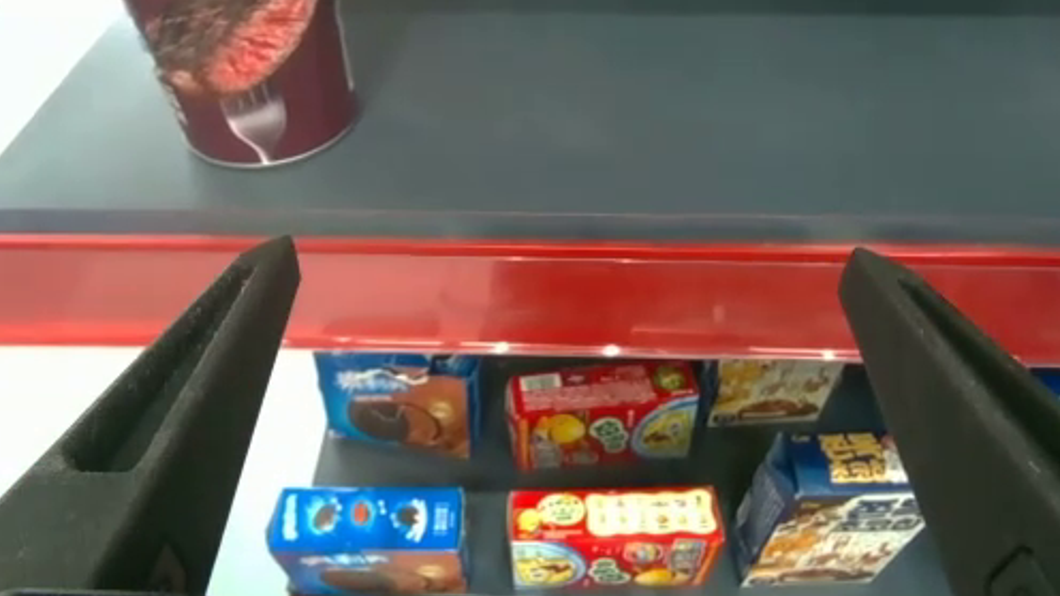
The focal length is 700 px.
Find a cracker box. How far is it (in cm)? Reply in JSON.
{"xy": [595, 537], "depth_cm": 48.1}
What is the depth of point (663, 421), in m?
0.568
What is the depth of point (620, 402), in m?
0.550
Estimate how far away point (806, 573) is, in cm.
51.9
